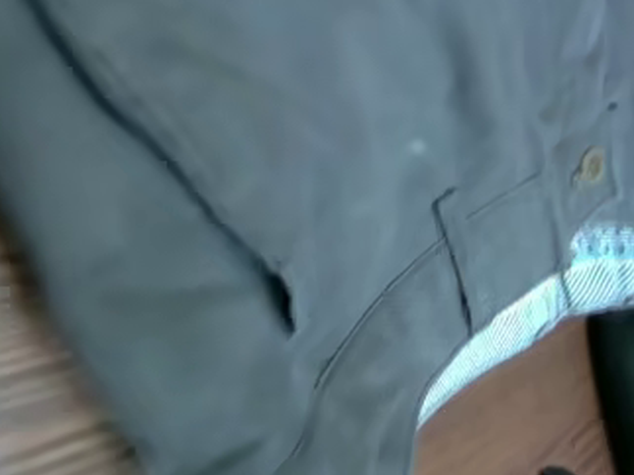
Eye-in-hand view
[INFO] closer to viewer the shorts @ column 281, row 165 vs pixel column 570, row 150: the shorts @ column 281, row 165
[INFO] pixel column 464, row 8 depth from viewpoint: 218 mm
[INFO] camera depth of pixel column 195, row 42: 148 mm
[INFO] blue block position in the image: no blue block in view
